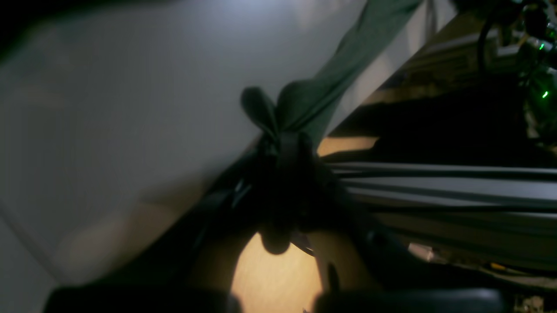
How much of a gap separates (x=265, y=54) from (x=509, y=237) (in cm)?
22.6

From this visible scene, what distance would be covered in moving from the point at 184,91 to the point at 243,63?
0.04m

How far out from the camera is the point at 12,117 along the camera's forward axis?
75 millimetres

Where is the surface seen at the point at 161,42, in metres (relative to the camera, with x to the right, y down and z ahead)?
(-0.054, -0.052, 0.104)

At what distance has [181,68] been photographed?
110 millimetres

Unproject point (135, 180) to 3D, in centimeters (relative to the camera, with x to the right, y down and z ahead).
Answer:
(-6.3, 0.9, 10.1)

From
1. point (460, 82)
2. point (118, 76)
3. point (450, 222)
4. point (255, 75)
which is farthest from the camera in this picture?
point (460, 82)

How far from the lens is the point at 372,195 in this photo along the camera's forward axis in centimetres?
24.7

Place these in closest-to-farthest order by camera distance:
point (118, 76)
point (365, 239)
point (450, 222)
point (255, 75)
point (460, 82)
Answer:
1. point (365, 239)
2. point (118, 76)
3. point (255, 75)
4. point (450, 222)
5. point (460, 82)

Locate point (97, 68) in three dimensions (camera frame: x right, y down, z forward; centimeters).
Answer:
(-7.1, -3.4, 8.9)

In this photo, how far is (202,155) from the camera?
0.396ft

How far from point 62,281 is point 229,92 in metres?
0.11

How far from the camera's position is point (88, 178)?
90 millimetres

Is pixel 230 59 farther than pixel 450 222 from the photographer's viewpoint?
No

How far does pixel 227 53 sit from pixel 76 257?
112 millimetres

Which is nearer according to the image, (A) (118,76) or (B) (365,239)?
(B) (365,239)

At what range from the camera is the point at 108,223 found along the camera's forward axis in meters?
0.10

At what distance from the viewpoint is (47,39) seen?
80 millimetres

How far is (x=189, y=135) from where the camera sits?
4.56 inches

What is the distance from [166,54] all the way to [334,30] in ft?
0.43

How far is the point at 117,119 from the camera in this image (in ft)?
0.31

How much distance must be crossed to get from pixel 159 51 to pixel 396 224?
0.25 meters

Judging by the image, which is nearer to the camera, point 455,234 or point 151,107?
point 151,107
